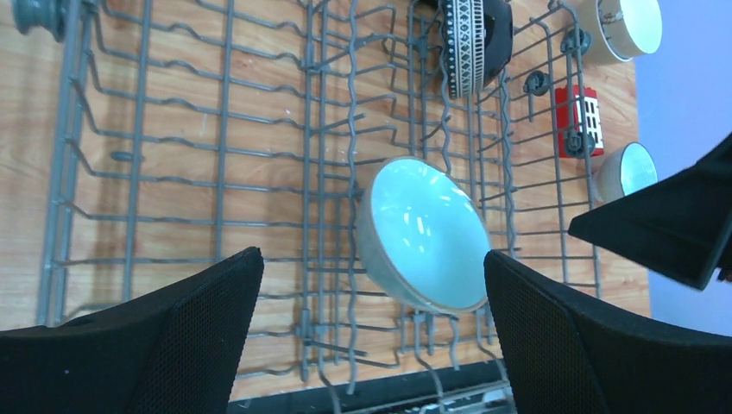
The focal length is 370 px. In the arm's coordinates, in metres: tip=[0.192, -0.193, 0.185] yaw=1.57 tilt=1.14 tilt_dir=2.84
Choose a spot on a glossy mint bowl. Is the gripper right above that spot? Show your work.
Glossy mint bowl: pixel (423, 245)
Where the gripper would land: (254, 264)
Gap right in the image ≈ 0.100 m
Gap up in the image ≈ 0.016 m
Image right, in the arm's axes = (cos(yaw), sin(yaw)) = (cos(1.57), sin(1.57)) = (0.001, 1.000)
Image up, in the arm's axes = (-sin(yaw), cos(yaw)) = (-1.000, 0.001)
Move = gap right × image right + gap up × image up = 0.100 × (0.001, 1.000) + 0.016 × (-1.000, 0.001) = (-0.016, 0.100) m
New position = tip + move = (0.192, -0.193) + (-0.016, 0.100) = (0.176, -0.093) m
Distance to move = √((-0.016)² + 0.100²) = 0.101 m
Lined up (within 0.02 m)? 0.101 ≥ 0.02, so no
